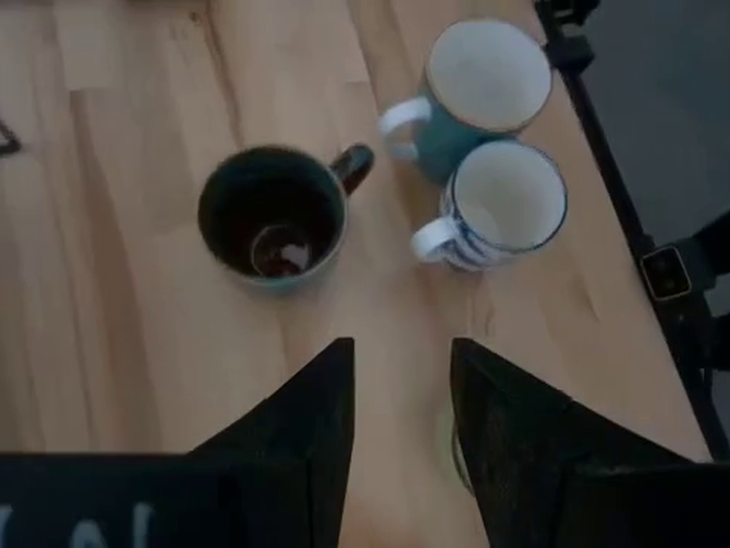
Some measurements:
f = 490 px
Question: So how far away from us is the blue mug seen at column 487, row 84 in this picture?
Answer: 35.5 cm

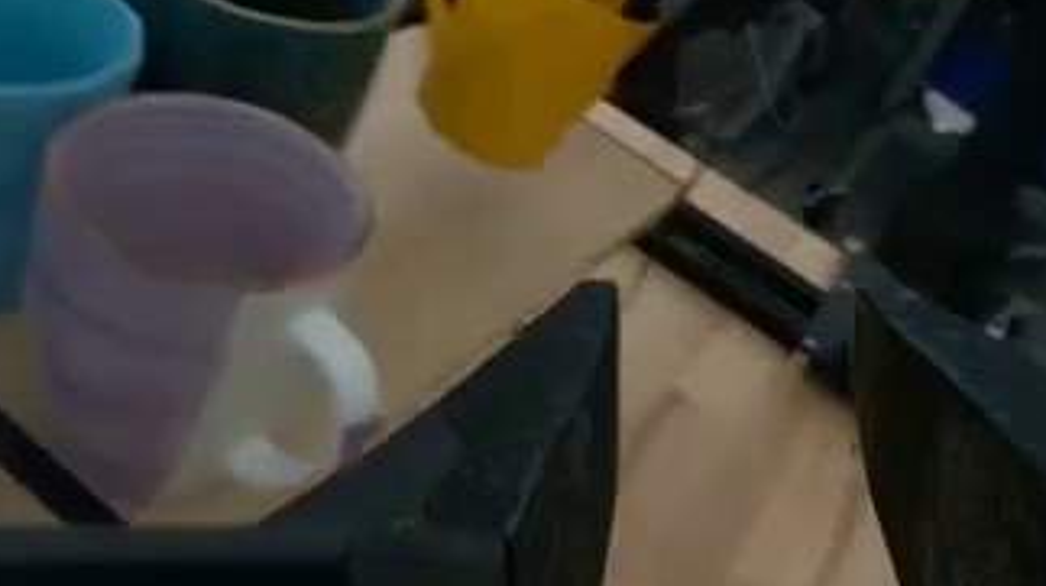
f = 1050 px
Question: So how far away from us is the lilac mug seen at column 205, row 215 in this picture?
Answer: 32.6 cm

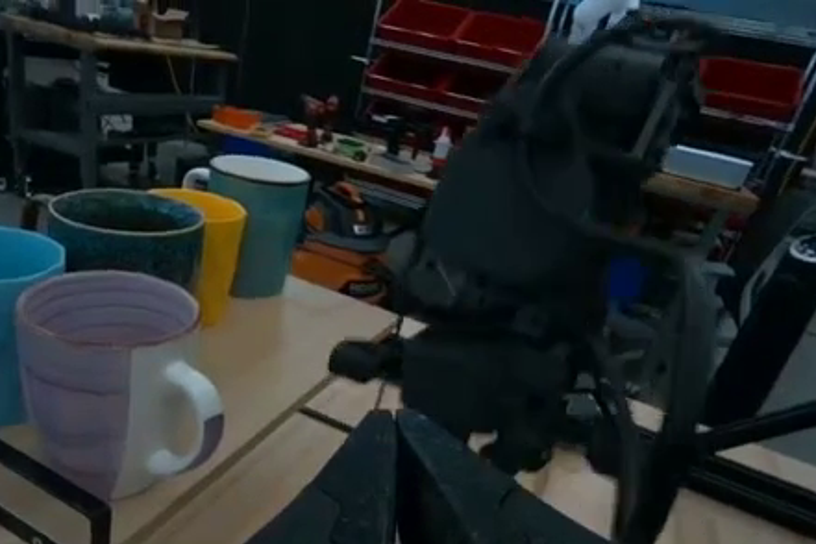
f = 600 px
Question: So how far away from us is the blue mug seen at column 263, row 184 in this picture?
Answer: 52.5 cm

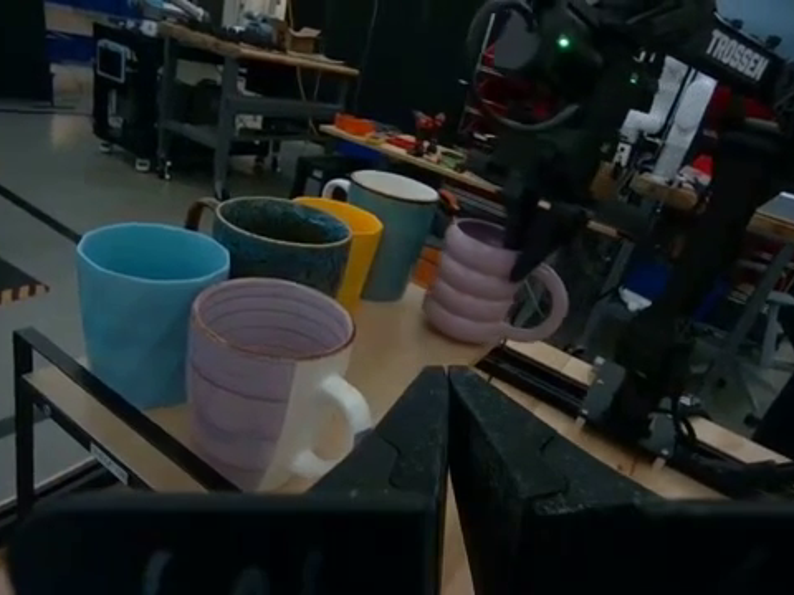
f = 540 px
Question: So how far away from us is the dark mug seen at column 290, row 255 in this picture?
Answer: 35.8 cm

